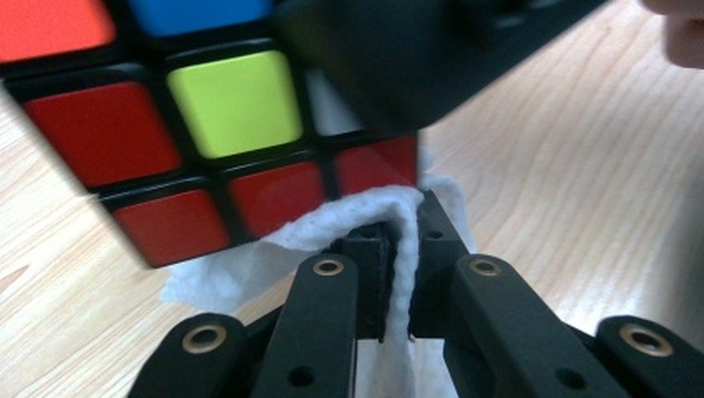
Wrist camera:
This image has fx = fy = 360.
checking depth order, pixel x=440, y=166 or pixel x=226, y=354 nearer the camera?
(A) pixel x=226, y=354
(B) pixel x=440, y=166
A
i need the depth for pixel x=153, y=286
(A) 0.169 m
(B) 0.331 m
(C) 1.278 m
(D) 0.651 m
A
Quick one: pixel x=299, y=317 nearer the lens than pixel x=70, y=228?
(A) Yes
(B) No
A
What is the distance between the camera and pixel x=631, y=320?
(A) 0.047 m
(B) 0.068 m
B
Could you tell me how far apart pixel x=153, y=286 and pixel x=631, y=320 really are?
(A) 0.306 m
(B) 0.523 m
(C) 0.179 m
C
